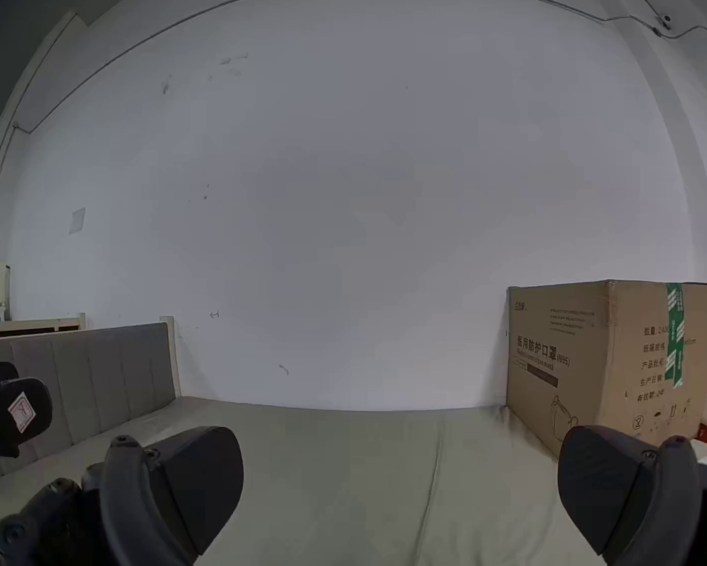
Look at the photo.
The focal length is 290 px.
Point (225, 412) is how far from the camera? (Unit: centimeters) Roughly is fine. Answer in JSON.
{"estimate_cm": 102}
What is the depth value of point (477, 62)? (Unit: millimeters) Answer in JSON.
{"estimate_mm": 1100}
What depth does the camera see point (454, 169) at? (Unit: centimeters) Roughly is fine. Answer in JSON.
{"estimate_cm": 109}
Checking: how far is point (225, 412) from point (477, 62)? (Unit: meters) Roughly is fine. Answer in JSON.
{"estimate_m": 2.02}
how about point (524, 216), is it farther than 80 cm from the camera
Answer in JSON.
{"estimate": true}
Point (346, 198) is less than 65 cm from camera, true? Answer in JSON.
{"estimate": false}
